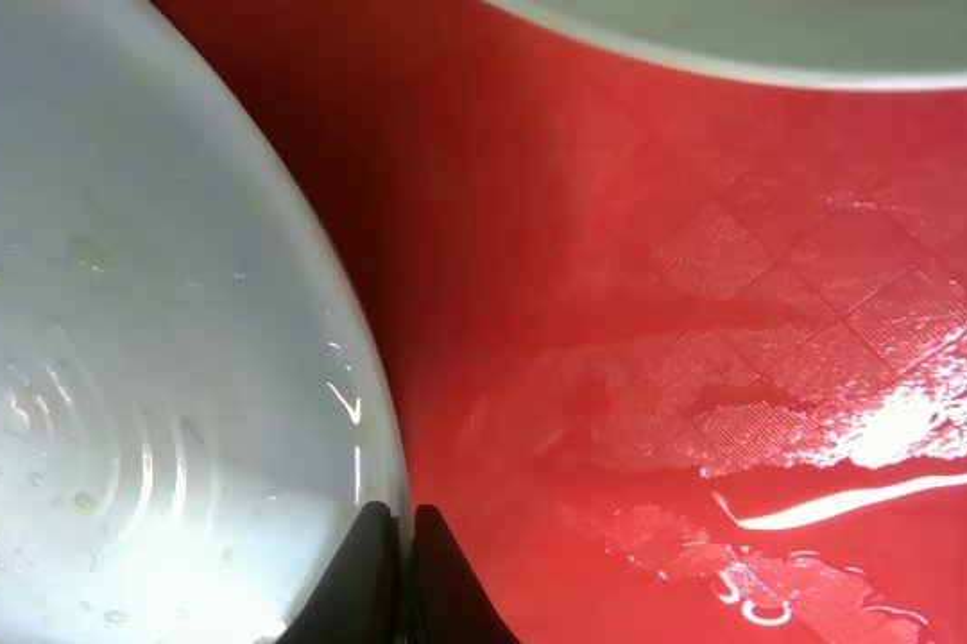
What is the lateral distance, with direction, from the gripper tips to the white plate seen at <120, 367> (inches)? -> 2 inches left
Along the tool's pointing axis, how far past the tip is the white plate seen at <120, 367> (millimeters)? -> approximately 17 millimeters
